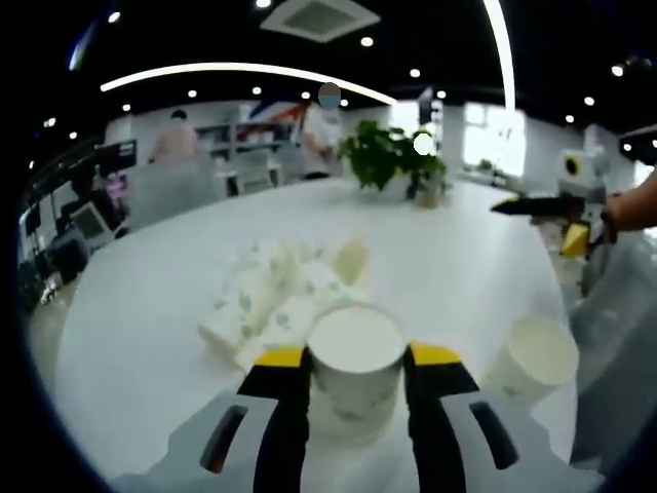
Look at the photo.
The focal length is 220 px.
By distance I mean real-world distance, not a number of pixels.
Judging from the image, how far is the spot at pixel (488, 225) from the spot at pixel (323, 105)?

148.5 cm.

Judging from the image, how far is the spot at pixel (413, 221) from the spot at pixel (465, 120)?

533.2 cm.

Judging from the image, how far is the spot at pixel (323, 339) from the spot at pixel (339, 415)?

5.4 cm.

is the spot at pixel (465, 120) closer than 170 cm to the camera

No.

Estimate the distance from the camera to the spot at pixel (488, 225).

59.7 cm.

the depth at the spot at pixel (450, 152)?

460.1 cm.

